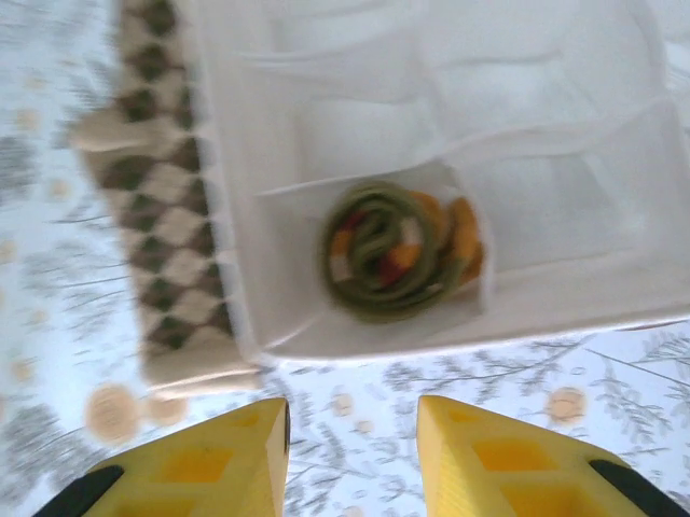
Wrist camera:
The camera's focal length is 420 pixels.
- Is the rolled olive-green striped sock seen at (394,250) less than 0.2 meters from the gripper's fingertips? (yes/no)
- yes
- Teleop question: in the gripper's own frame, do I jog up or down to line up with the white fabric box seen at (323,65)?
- up
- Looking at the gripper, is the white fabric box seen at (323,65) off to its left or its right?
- left
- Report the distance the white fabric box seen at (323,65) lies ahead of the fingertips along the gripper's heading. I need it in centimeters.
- 21.7 centimeters
